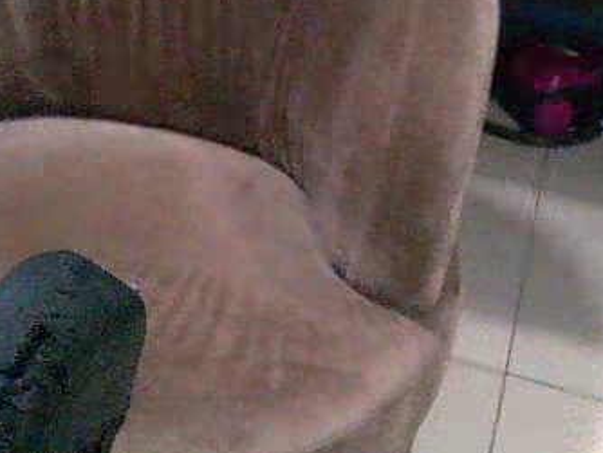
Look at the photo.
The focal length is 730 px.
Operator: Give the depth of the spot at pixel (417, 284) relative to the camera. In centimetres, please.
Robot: 68.0
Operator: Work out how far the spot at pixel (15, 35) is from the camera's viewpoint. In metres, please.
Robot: 0.913
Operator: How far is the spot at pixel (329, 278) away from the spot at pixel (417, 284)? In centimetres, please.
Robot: 8.9
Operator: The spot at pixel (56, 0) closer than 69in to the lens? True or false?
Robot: True
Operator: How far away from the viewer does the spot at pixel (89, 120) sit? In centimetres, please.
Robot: 96.3
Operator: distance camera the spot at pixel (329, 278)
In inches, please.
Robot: 28.2
